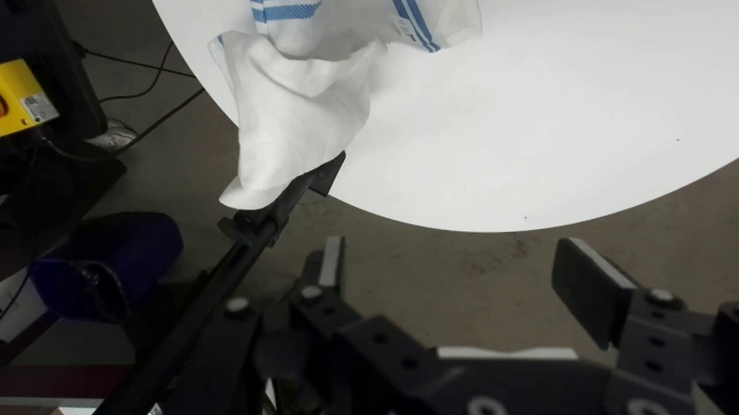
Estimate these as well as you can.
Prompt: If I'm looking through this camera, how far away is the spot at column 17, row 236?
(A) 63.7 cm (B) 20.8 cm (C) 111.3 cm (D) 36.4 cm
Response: C

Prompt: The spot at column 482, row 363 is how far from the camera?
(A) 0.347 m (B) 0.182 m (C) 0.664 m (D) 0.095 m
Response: D

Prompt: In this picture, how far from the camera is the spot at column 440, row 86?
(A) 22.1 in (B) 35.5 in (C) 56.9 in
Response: A

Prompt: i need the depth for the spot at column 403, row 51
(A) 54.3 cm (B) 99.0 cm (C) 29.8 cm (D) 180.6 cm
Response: A

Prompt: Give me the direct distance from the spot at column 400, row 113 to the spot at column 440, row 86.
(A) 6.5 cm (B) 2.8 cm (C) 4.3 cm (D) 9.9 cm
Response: A

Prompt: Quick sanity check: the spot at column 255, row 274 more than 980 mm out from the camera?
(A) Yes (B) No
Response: A

